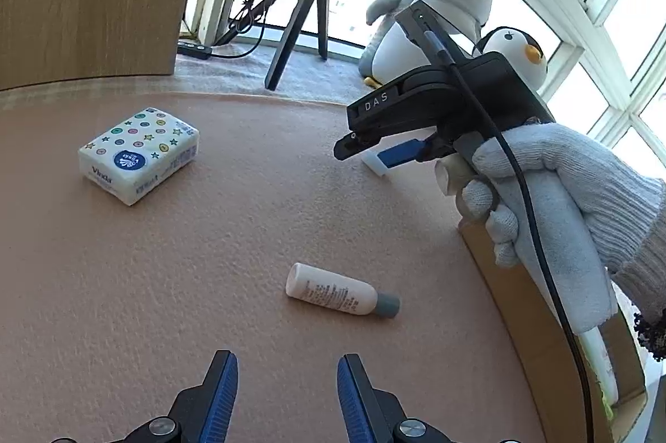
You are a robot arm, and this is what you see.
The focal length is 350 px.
1. If the robot picked up the small white cylinder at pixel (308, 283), which horizontal direction would it need to carry it to reach the brown cardboard box at pixel (536, 333)?
right
2. Given a maximum jaw aperture of 0.037 m, is the small white cylinder narrow enough to be grasped between the jaws?
yes
